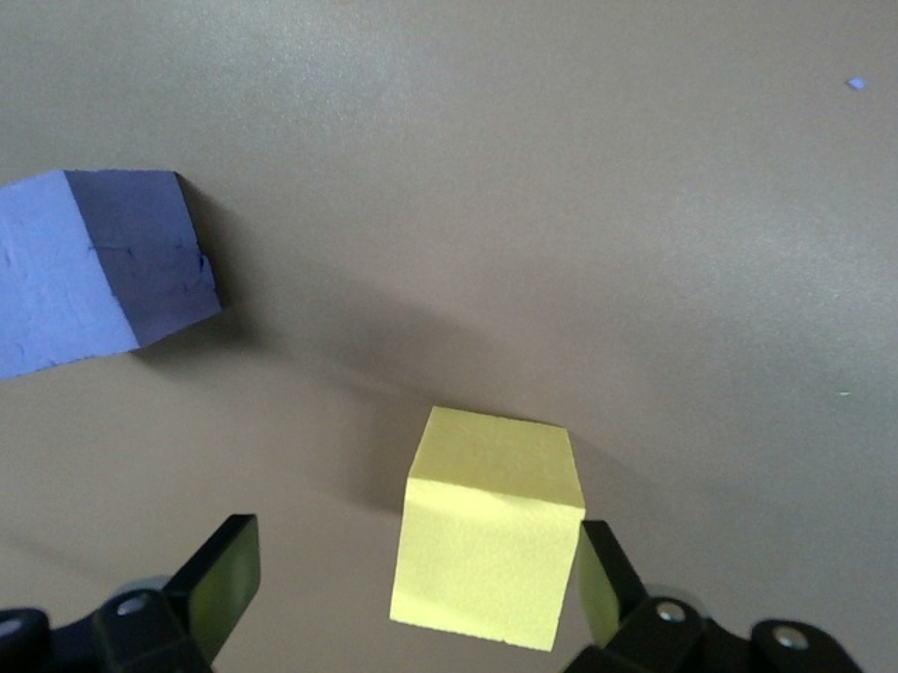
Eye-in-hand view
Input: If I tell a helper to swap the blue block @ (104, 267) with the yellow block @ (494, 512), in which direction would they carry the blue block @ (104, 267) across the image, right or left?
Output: right
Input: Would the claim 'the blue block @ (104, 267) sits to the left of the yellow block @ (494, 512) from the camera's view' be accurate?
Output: yes
